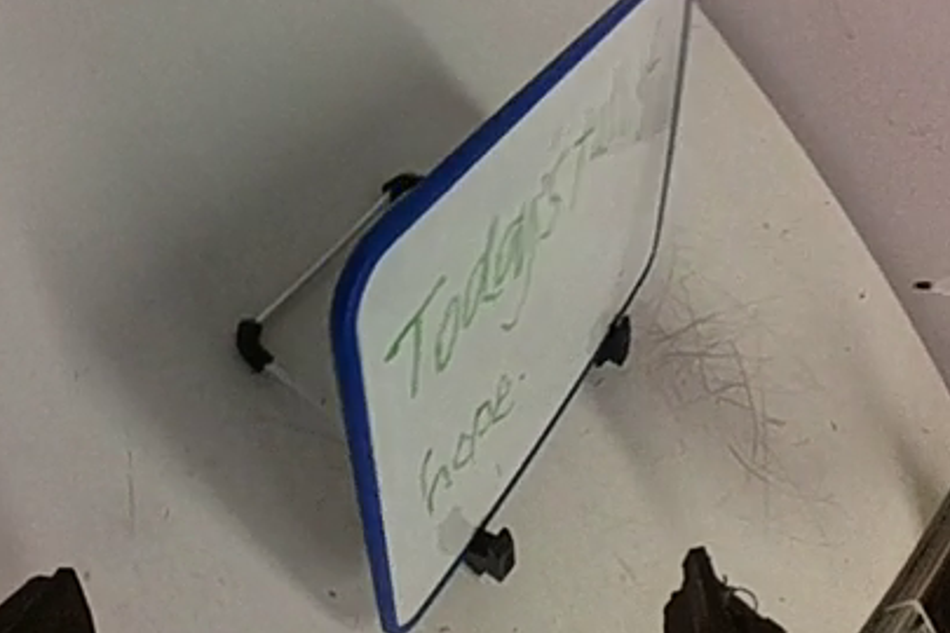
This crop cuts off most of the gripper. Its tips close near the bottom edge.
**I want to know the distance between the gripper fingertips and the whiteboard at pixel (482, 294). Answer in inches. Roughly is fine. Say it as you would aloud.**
seven inches

